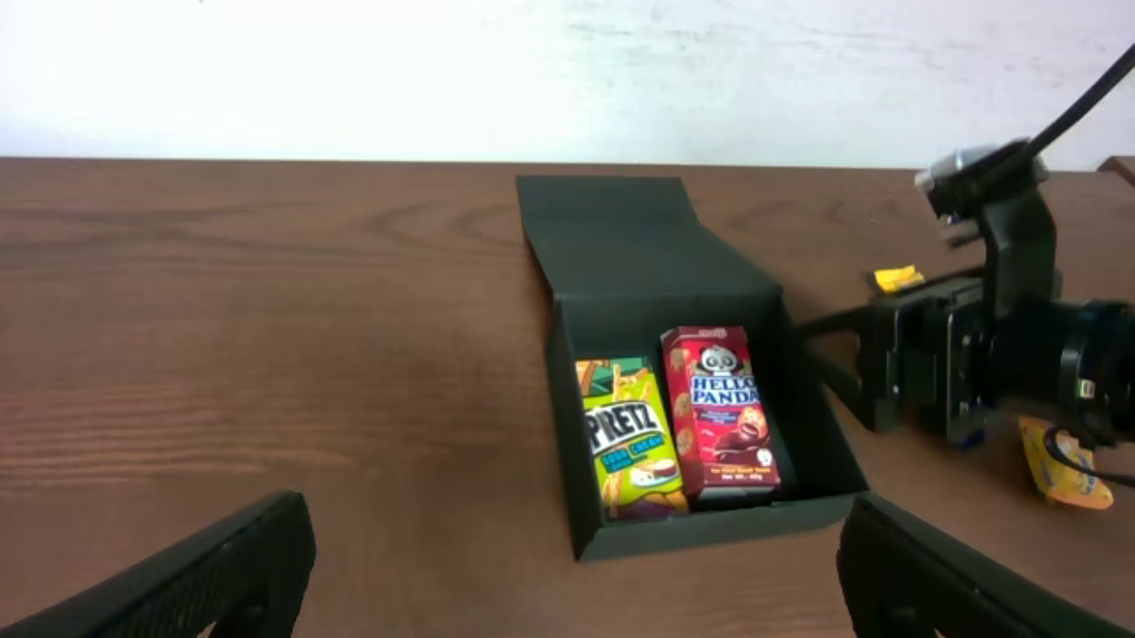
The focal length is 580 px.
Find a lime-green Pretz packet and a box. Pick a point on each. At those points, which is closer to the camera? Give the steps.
Lime-green Pretz packet: at (625, 417), depth ≈ 45.0 cm
Box: at (644, 275), depth ≈ 51.1 cm
Depths: 45.0 < 51.1
Closer: lime-green Pretz packet
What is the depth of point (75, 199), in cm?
54.0
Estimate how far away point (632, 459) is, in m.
0.428
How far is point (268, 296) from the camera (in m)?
0.507
